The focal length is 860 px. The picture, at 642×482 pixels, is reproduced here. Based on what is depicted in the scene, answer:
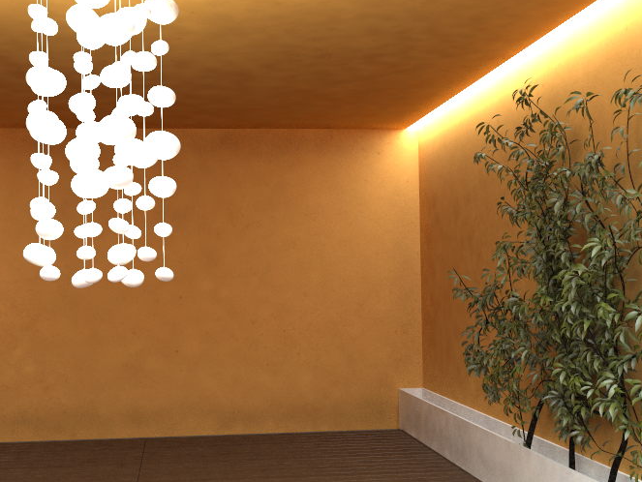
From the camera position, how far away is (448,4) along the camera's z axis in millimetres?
4830

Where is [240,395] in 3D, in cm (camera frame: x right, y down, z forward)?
(-79, 151, 834)

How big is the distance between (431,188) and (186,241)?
7.94 feet

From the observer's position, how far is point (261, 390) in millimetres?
8375

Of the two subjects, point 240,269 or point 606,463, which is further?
point 240,269

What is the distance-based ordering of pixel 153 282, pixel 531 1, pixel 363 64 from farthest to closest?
pixel 153 282 > pixel 363 64 > pixel 531 1

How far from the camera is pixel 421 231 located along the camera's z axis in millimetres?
8661

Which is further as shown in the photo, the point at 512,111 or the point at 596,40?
the point at 512,111

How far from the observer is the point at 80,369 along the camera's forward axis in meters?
8.10

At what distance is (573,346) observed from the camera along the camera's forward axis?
511cm

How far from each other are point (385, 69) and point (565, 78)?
1.31m

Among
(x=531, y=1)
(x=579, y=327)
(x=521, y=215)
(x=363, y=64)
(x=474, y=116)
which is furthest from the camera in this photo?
(x=474, y=116)

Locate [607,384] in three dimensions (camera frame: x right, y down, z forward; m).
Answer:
(1.40, 0.70, 4.28)

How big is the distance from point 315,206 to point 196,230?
1.20 meters

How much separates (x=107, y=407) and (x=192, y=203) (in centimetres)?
214

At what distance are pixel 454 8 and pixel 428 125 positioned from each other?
353 cm

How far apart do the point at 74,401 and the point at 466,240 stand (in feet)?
13.0

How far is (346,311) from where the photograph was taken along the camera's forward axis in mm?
8554

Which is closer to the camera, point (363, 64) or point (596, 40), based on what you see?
point (596, 40)

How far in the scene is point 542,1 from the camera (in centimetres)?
484

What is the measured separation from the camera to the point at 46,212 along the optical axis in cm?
359

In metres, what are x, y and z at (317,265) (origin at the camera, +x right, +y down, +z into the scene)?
(-0.04, 0.25, 8.53)

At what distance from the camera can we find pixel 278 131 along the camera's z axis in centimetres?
853
